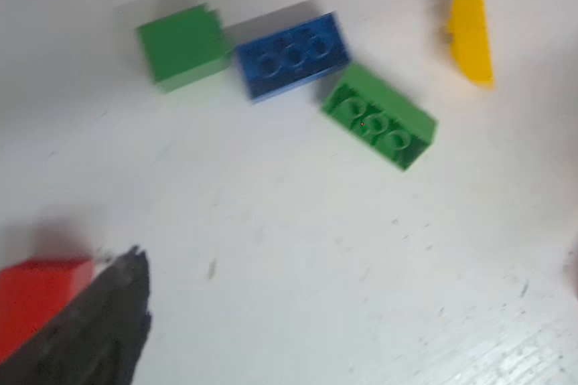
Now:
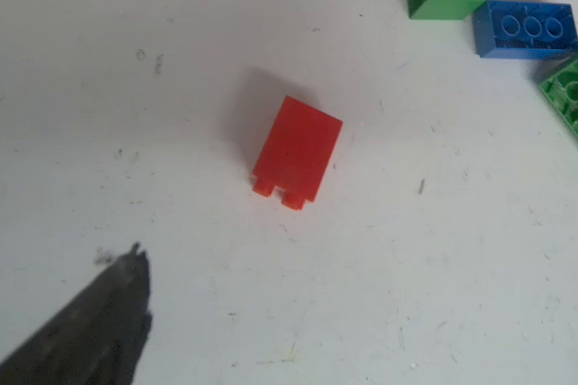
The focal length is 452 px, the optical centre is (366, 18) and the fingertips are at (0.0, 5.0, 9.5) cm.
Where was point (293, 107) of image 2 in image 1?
[8, 278]
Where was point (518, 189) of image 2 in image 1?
[320, 224]
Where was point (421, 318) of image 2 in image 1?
out of view
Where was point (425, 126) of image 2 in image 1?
[205, 203]
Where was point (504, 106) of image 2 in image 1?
[291, 140]
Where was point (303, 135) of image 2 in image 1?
[27, 302]
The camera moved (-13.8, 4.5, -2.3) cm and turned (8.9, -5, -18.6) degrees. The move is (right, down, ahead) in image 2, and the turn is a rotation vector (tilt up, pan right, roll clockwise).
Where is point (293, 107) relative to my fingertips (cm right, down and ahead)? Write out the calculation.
In image 1: (8, 278)
Lens distortion: small
With the camera's turn undone = (8, 278) rotated by (-8.9, 5, 18.6) degrees = (-32, 227)
Shift in x = -32 - 293 = -325 px
Pixels from centre = -32 - 366 = -398 px
Depth = (focal length * move right - pixels from centre * move ahead) / shift = (452 * (-13.8) - (-398) * (-2.3)) / (-325) = (-6237.6 - 915.4) / (-325) = -7153 / (-325) = 22.0 cm
Right of the camera ≈ -3.6 cm
Down from the camera ≈ 4.1 cm
Offset = (right, down, depth) - fingertips = (-3.6, 4.1, 22.0) - (0.0, 5.0, 9.5) = (-3.6, -0.9, 12.5) cm
Between the fingers? no
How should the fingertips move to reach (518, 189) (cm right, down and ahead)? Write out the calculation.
In image 1: (320, 224)
Lens distortion: small
With the camera's turn undone = (320, 224) rotated by (-8.9, 5, 18.6) degrees = (277, 290)
Shift in x = 277 - 518 = -241 px
Pixels from centre = 277 - 366 = -89 px
Depth = (focal length * move right - pixels from centre * move ahead) / shift = (452 * (-13.8) - (-89) * (-2.3)) / (-241) = (-6237.6 - 204.7) / (-241) = -6442.3 / (-241) = 26.7 cm
Right of the camera ≈ 9.0 cm
Down from the camera ≈ 9.5 cm
Offset = (right, down, depth) - fingertips = (9.0, 9.5, 26.7) - (0.0, 5.0, 9.5) = (9.0, 4.5, 17.2) cm
Between the fingers? no
